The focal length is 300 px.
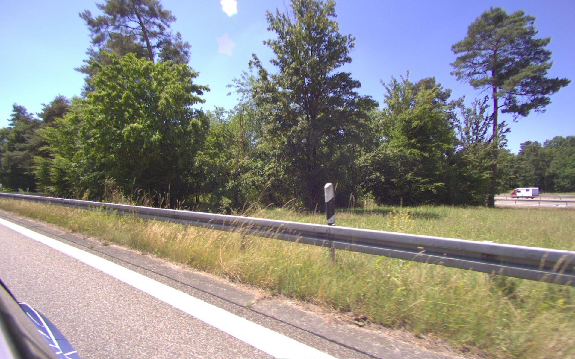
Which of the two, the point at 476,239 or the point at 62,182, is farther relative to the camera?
the point at 62,182

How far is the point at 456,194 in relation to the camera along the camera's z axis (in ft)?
70.6

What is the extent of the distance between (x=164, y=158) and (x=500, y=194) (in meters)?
27.9

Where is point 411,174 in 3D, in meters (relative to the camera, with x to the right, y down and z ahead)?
(8.59, -0.26, 19.97)

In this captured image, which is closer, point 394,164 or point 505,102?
point 394,164

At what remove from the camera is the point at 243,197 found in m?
13.4

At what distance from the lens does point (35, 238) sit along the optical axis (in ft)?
27.4

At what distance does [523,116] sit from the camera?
81.7 ft

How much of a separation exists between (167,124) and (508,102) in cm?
2803

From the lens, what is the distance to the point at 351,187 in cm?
2145

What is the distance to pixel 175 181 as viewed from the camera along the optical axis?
47.3 ft

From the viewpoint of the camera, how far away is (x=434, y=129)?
20.7m

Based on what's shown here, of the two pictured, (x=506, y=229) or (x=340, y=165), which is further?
(x=340, y=165)

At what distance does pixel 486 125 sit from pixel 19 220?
32970 millimetres

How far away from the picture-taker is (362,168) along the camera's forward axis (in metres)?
21.5

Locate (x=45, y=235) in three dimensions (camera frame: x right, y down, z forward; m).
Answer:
(-6.65, 1.56, 8.38)

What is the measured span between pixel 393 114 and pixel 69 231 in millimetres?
22749

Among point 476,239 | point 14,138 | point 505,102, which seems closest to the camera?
point 476,239

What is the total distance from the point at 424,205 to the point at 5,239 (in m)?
20.4

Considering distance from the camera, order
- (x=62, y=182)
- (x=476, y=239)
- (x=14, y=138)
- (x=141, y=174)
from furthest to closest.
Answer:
(x=14, y=138)
(x=62, y=182)
(x=141, y=174)
(x=476, y=239)

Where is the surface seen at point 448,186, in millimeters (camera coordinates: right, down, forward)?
(11868, 546, 21457)

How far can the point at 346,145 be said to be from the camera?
13271 millimetres

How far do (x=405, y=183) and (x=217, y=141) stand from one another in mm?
13154
